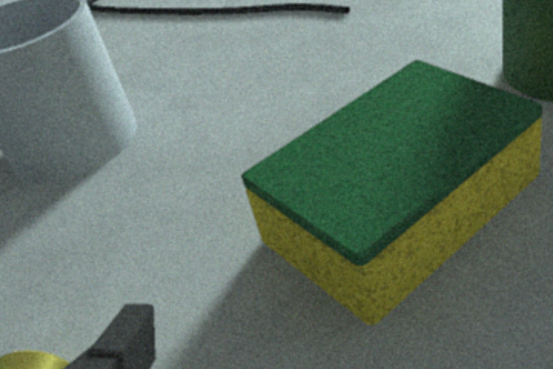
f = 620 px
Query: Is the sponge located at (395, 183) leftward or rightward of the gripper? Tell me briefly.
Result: I'd say right.
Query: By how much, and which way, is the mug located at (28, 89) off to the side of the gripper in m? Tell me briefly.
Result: 0.154 meters left, roughly.
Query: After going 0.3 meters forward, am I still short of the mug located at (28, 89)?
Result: Nope
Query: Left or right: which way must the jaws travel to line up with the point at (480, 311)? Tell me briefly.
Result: I'd say right.
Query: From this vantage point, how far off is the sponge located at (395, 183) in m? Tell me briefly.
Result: Estimated at 0.222 meters.
